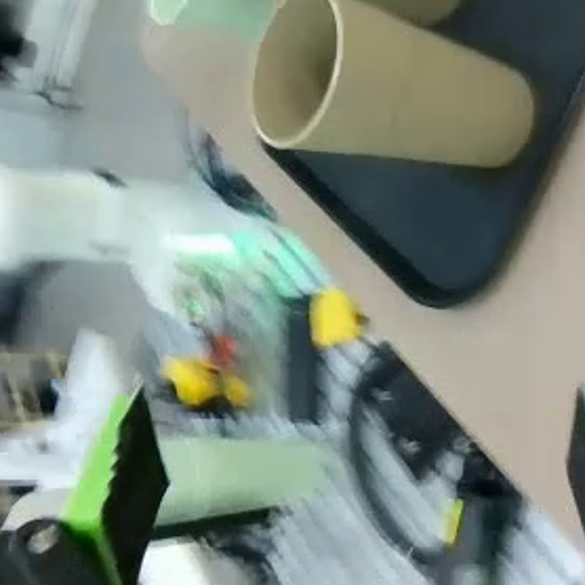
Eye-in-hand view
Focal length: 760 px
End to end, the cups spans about 6.7 inches.
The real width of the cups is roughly 2.9 inches.
